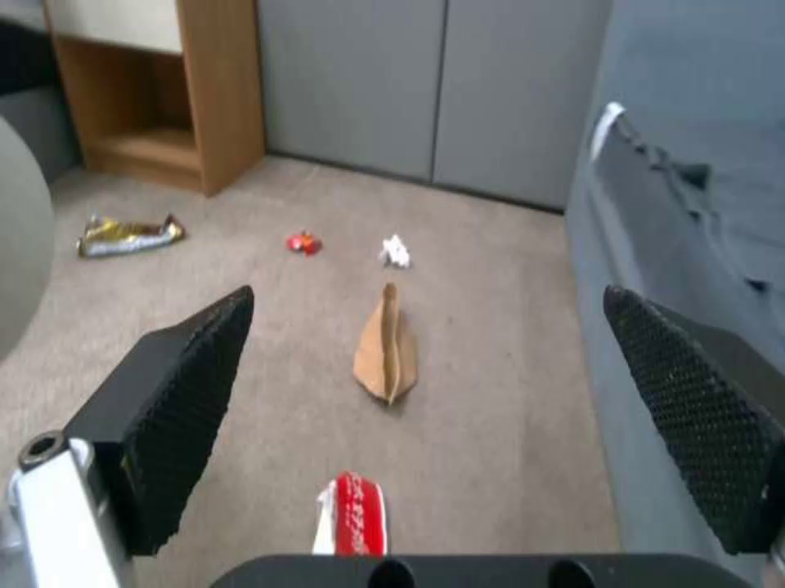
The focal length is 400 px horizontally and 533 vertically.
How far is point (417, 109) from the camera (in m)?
1.145
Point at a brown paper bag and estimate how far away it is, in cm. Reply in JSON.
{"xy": [385, 358], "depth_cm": 63.4}
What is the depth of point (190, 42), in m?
0.919
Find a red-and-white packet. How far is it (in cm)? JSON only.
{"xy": [352, 519], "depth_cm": 44.0}
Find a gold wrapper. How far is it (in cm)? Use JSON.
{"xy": [107, 235], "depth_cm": 82.4}
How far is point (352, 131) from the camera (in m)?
1.220
